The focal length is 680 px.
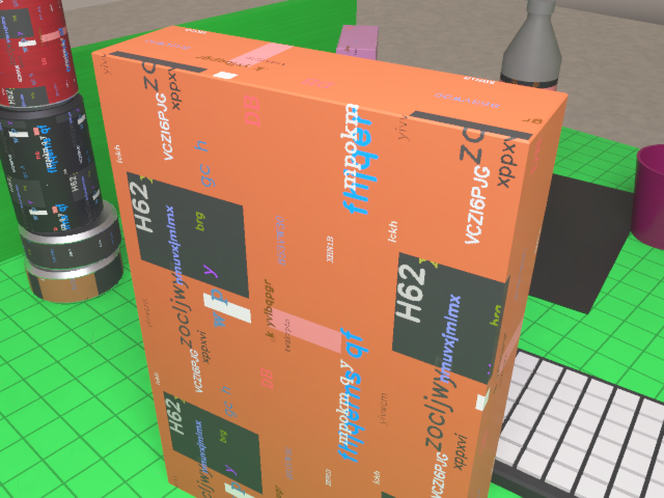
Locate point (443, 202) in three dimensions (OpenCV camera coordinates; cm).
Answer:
(4.0, -1.7, 24.7)

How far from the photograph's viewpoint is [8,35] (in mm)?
498

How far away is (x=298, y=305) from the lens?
12.24 inches

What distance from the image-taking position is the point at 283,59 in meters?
0.293

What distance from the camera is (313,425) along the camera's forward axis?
0.347 m

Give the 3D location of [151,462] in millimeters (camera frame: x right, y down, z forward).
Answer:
(-124, 147, 469)

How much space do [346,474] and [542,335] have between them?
0.971 ft

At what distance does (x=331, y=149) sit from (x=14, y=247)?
0.736m

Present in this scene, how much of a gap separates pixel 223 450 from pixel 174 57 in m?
0.228

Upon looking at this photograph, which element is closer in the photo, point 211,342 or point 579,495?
point 211,342

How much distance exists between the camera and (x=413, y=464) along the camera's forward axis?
0.323 meters

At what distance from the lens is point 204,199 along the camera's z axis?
1.013 feet

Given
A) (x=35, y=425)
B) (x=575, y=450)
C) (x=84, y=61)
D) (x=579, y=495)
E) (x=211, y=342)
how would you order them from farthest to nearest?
(x=84, y=61) → (x=35, y=425) → (x=575, y=450) → (x=579, y=495) → (x=211, y=342)

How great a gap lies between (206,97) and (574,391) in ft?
1.199

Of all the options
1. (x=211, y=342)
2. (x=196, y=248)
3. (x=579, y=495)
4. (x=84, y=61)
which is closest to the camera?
(x=196, y=248)

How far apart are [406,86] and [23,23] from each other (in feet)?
1.175

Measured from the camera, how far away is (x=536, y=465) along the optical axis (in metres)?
0.449

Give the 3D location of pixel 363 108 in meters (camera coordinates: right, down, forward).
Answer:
(0.011, -0.051, 0.246)

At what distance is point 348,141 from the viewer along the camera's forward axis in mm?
255

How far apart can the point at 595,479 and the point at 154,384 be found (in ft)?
0.943

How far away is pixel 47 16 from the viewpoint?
1.661 feet

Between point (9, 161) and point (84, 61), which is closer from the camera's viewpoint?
point (9, 161)
